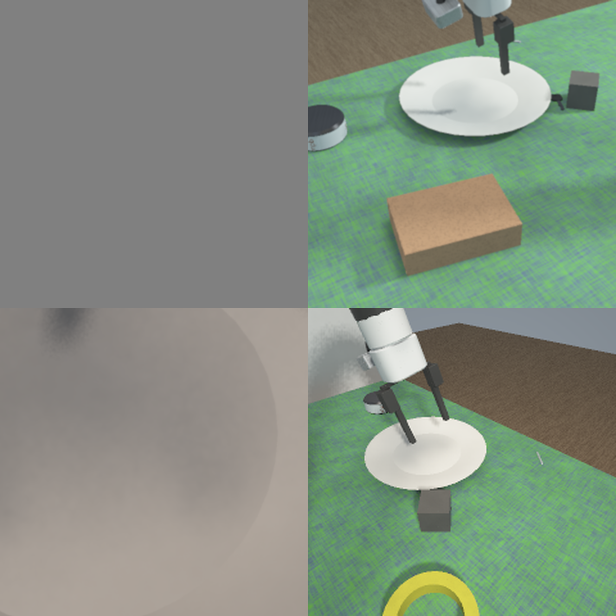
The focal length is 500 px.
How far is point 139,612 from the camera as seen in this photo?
0.720 ft

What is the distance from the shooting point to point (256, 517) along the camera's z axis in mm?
221

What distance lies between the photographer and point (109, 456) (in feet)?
0.626

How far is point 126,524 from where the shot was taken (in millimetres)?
203

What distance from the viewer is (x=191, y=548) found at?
8.52 inches

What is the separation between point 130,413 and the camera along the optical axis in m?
0.187

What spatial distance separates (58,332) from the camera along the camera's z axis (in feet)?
0.556
